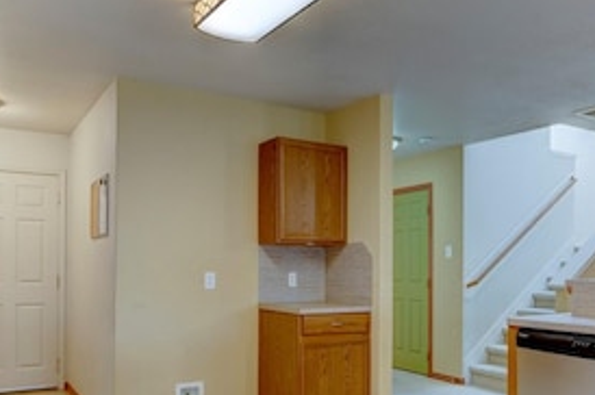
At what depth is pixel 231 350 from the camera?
13.5 ft

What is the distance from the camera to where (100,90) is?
4175 millimetres

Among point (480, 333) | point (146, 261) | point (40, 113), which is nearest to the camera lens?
point (146, 261)

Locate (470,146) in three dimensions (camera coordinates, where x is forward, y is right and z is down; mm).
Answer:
(5880, 1728, -473)

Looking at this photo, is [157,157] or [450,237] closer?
[157,157]

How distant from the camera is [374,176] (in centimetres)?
416

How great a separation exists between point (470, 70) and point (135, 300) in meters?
2.57

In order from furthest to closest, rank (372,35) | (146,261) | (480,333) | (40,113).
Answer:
(480,333)
(40,113)
(146,261)
(372,35)

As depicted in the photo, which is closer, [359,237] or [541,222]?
[359,237]

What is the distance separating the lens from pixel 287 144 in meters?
4.16

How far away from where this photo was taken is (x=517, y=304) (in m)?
6.08

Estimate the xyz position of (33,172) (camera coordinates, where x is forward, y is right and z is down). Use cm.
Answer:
(531, -234, -19)

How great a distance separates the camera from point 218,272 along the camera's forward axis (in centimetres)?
413

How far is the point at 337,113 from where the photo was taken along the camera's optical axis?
4628 mm

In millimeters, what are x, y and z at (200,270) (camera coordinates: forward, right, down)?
(4065, -672, 530)

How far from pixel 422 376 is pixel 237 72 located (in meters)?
3.75

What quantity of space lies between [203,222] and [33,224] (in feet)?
6.61

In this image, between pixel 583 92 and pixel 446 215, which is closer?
pixel 583 92

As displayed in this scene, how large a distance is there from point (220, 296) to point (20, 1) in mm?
2185

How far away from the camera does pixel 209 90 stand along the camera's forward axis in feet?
13.7

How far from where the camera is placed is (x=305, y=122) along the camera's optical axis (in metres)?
4.67

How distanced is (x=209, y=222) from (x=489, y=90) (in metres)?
2.12

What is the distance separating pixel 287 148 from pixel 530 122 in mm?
2172
